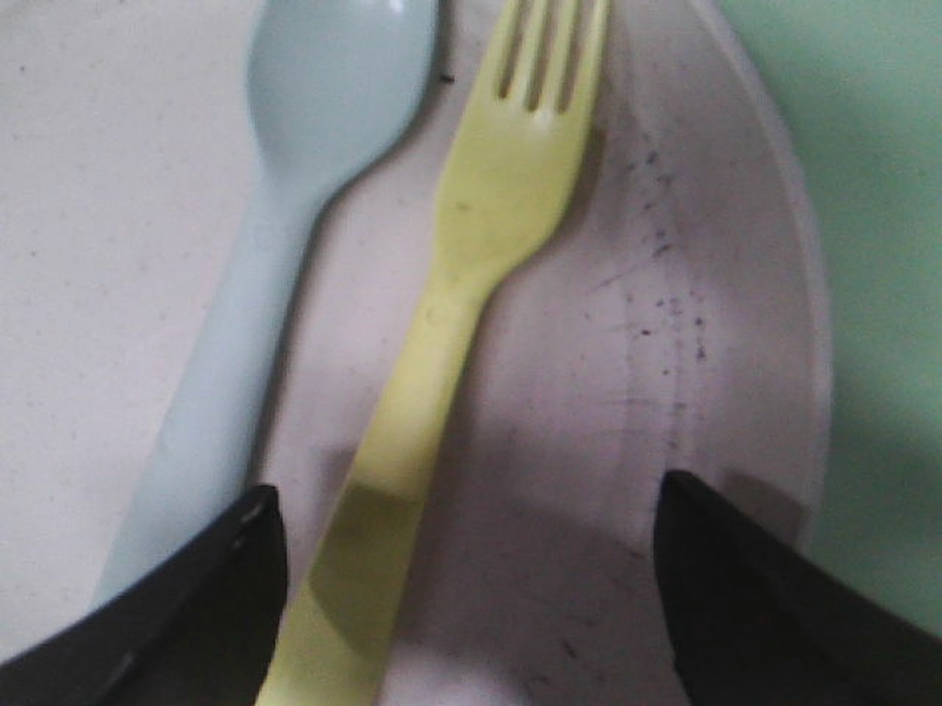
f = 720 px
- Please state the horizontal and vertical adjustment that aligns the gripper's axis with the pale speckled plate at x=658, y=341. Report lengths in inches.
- Right by 1.3 in and up by 0.8 in
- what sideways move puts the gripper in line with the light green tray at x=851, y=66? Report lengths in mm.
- Right by 71 mm
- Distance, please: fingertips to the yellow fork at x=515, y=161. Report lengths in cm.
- 6.4 cm
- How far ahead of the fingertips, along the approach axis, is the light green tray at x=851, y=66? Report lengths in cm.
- 5.4 cm
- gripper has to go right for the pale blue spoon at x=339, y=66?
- No
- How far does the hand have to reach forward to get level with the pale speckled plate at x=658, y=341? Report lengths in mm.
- 32 mm
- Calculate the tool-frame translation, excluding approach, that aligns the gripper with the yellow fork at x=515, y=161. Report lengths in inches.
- Right by 0.2 in and up by 2.2 in
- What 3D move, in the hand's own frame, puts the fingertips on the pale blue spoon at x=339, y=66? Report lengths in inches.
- Left by 1.0 in, up by 2.8 in and forward by 1.5 in
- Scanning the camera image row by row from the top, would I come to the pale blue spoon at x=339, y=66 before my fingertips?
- Yes
